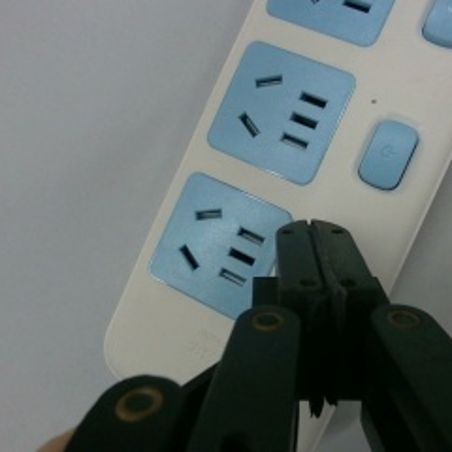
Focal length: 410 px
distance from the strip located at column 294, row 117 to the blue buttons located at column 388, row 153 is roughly 1 inch
